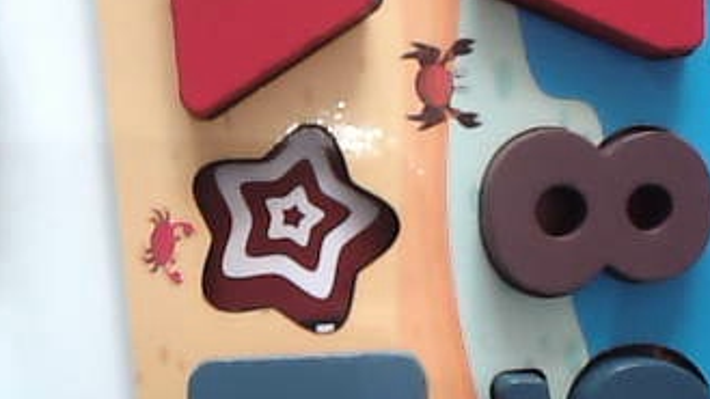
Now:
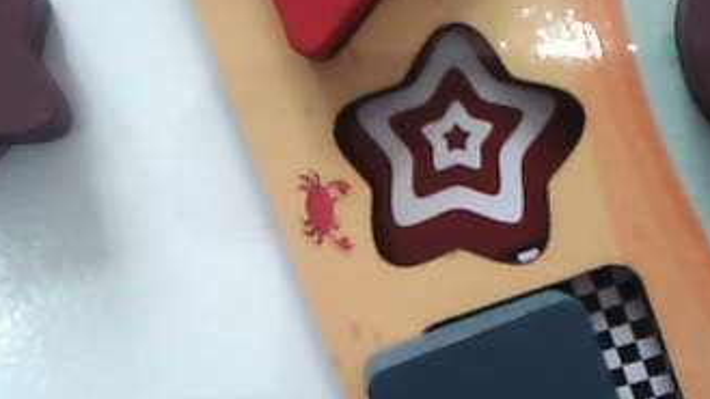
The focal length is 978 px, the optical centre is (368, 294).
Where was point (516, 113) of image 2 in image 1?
[346, 211]
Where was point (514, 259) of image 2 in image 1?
[313, 329]
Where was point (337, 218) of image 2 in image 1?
[175, 255]
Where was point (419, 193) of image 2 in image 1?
[250, 252]
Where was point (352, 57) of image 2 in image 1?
[226, 125]
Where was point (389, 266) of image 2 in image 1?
[209, 307]
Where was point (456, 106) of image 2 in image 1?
[299, 191]
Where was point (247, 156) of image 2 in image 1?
[110, 179]
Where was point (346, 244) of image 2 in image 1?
[176, 279]
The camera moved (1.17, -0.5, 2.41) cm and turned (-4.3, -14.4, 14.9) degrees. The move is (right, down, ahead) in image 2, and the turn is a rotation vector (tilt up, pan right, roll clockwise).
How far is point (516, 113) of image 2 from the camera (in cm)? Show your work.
Match in image 1: (346, 211)
Lens distortion: small
Corrected for the turn = (346, 211) rotated by (4.3, 14.4, -14.9) degrees = (563, 110)
Shift in x = 563 - 516 = 47 px
Pixels from centre = 563 - 368 = 195 px
Depth = (focal length * move right - pixels from centre * move ahead) / shift = (978 * 1.17 - 195 * 2.41) / 47 = (1144.26 - 469.95) / 47 = 674.31 / 47 = 14.3 cm
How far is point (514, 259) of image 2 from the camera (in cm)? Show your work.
Match in image 1: (313, 329)
Lens distortion: small
Corrected for the turn = (313, 329) rotated by (4.3, 14.4, -14.9) degrees = (560, 237)
Shift in x = 560 - 514 = 46 px
Pixels from centre = 560 - 368 = 192 px
Depth = (focal length * move right - pixels from centre * move ahead) / shift = (978 * 1.17 - 192 * 2.41) / 46 = (1144.26 - 462.72) / 46 = 681.54 / 46 = 14.8 cm
